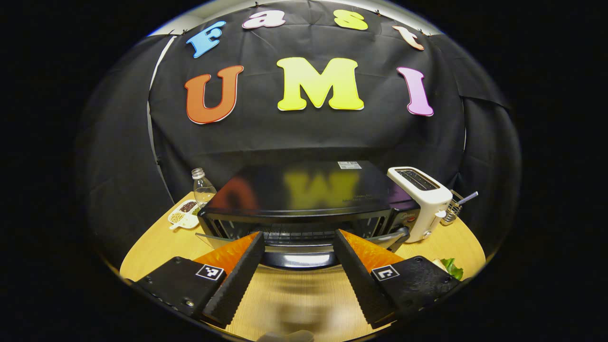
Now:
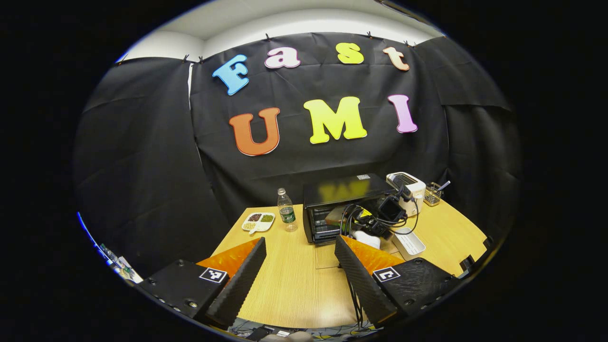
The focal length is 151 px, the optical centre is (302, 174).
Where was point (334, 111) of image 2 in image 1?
[319, 71]
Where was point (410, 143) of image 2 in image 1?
[421, 132]
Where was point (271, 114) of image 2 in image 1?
[232, 72]
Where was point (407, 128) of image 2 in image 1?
[420, 110]
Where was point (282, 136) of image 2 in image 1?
[240, 98]
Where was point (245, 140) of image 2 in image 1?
[196, 104]
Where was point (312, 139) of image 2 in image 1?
[281, 105]
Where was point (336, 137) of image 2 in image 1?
[317, 104]
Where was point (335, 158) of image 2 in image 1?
[311, 135]
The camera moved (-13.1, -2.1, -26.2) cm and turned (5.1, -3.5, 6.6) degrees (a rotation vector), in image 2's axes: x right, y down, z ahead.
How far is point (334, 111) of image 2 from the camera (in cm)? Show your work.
In image 1: (319, 71)
Lens distortion: too large to triangulate
Estimated depth ~ 75.0 cm
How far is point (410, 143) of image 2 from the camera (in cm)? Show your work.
In image 1: (421, 132)
Lens distortion: too large to triangulate
Estimated depth ~ 74.3 cm
